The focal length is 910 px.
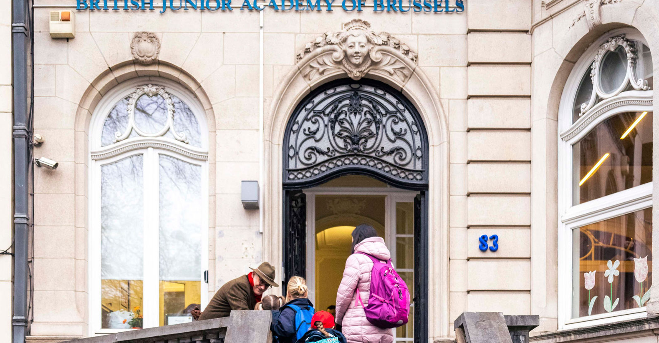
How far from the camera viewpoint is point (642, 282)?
30.6ft

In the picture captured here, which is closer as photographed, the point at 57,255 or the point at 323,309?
the point at 57,255

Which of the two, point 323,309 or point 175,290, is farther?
point 323,309

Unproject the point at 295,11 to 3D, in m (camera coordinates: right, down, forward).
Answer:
(-0.43, -2.01, 11.41)

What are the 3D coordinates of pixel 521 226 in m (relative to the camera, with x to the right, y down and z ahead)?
(2.33, 0.67, 10.92)

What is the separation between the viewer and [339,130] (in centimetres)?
1149

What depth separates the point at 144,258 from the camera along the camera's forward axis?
11373 mm

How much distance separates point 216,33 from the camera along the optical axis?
11375 mm

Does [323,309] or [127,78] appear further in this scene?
[323,309]

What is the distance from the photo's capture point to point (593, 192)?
1033 cm

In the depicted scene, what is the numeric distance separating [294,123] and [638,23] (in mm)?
4314

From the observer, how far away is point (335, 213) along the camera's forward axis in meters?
14.4

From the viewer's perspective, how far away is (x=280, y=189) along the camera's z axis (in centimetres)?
1131

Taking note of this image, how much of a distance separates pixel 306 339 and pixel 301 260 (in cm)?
477

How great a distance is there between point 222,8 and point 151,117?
1.65 m

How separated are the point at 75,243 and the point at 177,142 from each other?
69.0 inches

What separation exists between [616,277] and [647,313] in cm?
109

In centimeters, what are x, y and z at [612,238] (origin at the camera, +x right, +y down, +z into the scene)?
(313, 74, 993)

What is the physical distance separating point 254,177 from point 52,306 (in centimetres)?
286

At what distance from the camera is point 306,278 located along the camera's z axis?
41.1 ft

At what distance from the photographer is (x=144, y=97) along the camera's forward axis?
11689 millimetres
